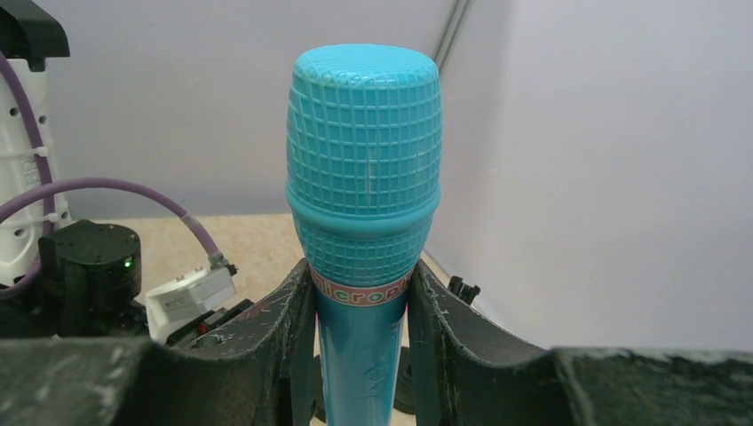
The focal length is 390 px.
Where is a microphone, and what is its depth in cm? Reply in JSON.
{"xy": [364, 101], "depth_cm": 8.3}
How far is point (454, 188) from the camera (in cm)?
90.4
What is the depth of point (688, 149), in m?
0.553
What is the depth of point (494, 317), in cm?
82.5
